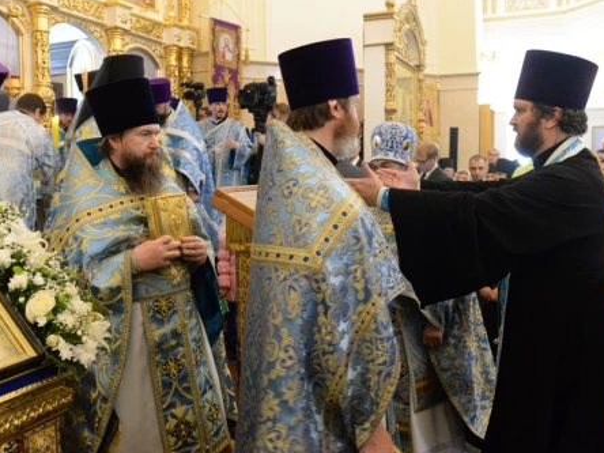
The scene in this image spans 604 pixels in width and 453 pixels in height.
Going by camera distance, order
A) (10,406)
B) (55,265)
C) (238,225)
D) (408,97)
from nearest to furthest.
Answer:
(10,406)
(55,265)
(238,225)
(408,97)

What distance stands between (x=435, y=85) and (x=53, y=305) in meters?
13.7

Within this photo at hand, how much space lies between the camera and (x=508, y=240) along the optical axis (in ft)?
7.55

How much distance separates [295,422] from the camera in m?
1.80

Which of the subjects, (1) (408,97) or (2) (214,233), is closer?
(2) (214,233)

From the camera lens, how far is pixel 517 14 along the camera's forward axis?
18.7 m

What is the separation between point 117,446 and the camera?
2378mm

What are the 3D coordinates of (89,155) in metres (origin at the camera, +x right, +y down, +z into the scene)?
(-0.85, -0.28, 2.59)

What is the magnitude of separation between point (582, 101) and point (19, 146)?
412 centimetres

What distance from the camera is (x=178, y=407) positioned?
247 cm

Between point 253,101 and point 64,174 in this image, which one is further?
point 253,101

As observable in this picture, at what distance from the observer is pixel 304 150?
1930 mm

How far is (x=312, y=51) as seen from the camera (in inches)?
78.4

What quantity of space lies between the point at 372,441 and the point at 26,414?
899 millimetres

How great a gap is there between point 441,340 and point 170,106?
135 inches

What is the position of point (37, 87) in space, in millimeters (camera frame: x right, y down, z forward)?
(-3584, -1880, 8770)

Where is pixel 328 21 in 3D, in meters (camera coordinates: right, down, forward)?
(0.57, -4.44, 13.97)

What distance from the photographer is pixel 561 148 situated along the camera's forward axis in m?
2.62

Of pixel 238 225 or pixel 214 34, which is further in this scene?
pixel 214 34

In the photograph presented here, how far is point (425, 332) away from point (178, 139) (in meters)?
3.03

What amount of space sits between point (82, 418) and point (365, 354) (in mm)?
1159

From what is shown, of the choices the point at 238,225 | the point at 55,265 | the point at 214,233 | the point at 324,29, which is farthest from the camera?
the point at 324,29

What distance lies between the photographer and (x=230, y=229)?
2.97m
